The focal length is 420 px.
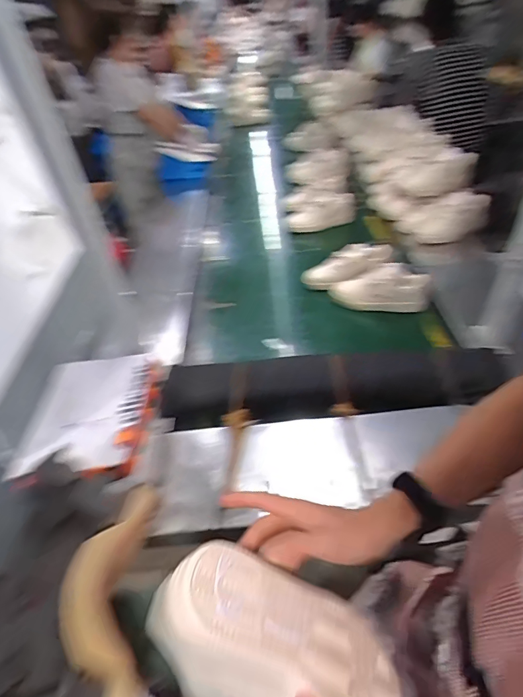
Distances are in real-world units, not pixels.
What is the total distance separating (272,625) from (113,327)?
90.4 centimetres

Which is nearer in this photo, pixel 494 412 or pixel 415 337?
pixel 494 412

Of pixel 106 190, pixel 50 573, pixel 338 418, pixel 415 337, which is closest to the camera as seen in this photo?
pixel 50 573

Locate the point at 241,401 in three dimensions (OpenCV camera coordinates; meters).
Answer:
(-0.047, 0.128, 1.010)

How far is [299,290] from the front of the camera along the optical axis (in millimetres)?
1346

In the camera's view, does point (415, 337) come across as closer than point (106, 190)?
Yes

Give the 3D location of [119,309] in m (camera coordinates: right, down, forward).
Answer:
(-0.366, -0.101, 1.082)

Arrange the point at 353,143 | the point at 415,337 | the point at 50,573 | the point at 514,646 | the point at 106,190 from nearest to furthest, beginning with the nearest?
the point at 514,646
the point at 50,573
the point at 415,337
the point at 353,143
the point at 106,190

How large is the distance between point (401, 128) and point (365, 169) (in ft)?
0.789

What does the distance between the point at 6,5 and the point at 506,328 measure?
45.51 inches

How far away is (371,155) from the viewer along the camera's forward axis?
5.597 feet

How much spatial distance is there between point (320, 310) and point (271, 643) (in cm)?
101.2

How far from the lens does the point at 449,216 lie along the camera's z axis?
134.3 centimetres

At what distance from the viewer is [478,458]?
1.369 feet

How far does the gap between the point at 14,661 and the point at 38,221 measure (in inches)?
34.03

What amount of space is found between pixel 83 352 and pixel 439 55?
5.934ft

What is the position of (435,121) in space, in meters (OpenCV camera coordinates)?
(0.697, -0.909, 1.679)

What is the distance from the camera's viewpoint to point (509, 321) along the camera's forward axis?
1.040 m

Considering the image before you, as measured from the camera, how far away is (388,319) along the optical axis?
1.226 metres

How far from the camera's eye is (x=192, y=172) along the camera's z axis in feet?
6.858

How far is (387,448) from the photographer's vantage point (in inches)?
34.31

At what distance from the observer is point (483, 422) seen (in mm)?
419

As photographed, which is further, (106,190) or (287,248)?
(106,190)
